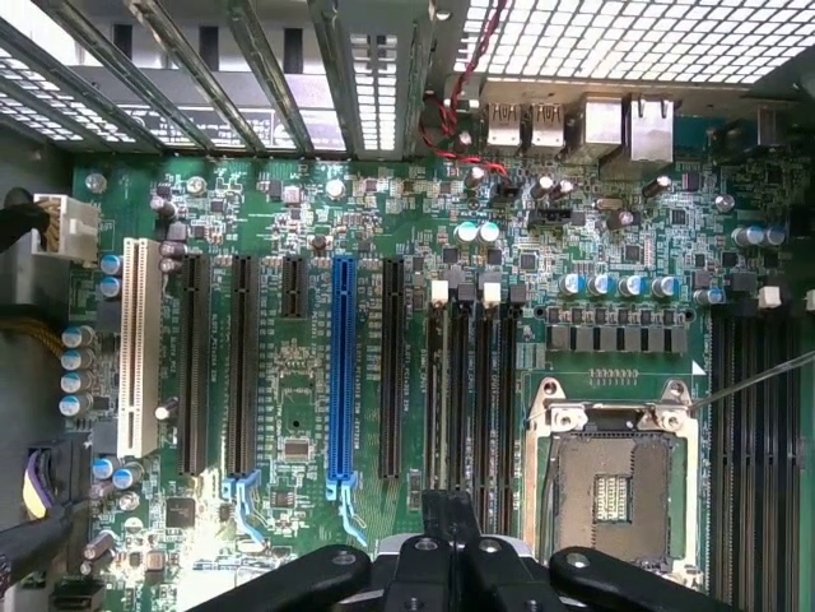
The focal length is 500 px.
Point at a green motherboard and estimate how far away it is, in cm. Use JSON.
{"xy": [293, 422], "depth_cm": 21.0}
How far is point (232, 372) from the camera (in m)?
0.205
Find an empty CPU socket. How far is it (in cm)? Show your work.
Position in the image: (618, 480)
Endpoints: (555, 495), (668, 499)
Apparent size = √((668 - 555)² + (499 - 495)²) = 113 px
Real size ≈ 5.0 cm
Distance from the camera = focal length · real size / apparent size = 500 · 5.0 / 113 = 22.1 cm
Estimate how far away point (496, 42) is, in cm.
15.7
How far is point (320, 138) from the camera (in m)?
0.214
